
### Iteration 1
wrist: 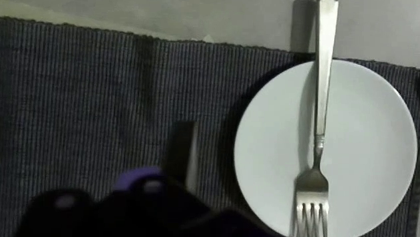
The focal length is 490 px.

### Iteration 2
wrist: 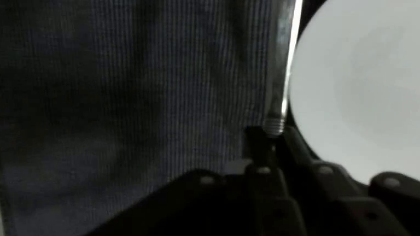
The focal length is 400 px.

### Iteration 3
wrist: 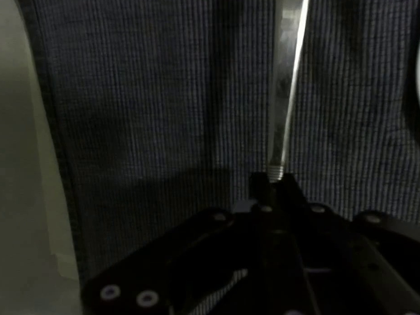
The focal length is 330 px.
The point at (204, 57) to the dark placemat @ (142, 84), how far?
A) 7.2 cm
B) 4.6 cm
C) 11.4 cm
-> B
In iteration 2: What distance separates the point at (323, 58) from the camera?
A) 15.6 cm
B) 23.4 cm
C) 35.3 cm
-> B
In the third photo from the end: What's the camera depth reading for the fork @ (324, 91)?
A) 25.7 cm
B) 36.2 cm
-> B
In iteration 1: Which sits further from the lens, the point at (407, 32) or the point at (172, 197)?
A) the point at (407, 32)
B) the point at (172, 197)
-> A
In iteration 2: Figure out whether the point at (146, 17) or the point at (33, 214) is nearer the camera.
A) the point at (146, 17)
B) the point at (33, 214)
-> A
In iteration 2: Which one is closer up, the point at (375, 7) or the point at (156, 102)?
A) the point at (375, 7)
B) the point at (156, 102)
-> A
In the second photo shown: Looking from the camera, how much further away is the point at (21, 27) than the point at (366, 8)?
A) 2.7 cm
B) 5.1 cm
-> B
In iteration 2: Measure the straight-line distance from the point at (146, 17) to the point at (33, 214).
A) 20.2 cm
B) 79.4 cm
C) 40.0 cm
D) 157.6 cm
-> A
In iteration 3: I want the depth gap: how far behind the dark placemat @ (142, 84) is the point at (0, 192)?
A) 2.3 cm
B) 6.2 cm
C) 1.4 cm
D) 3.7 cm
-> B
